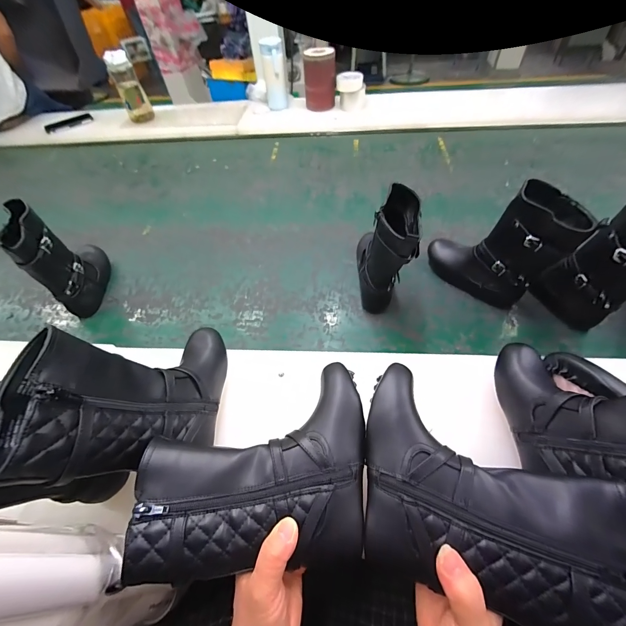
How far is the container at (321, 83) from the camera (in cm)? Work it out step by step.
Edges: (319, 47), (319, 111)
Real size ≈ 21.7 cm
Size in pixels = 111 - 47 = 64 px
Focal length ≈ 300 px
Distance from the camera = focal length · real size / size in pixels = 300 · 21.7 / 64 = 101.7 cm
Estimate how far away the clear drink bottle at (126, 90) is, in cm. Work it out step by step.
Edges: (111, 49), (145, 122)
Real size ≈ 26.9 cm
Size in pixels = √((145 - 111)² + (122 - 49)²) = 81 px
Distance from the camera = focal length · real size / size in pixels = 300 · 26.9 / 81 = 99.6 cm
